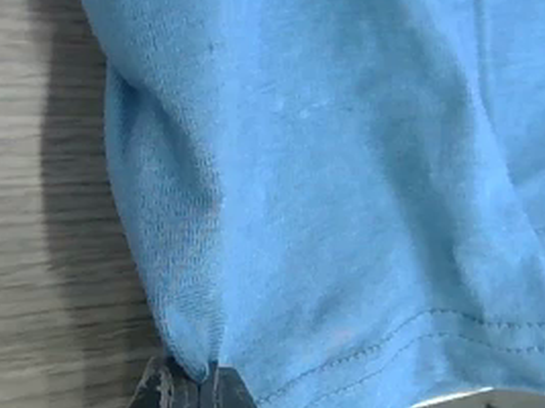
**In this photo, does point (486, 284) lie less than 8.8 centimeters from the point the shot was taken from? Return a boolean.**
False

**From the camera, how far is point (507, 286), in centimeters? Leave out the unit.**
19.2

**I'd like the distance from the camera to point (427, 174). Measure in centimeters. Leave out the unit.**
18.4

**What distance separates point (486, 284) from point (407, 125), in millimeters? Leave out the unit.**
42

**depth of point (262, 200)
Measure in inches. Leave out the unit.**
6.5

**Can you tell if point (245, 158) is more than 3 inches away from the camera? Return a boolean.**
True

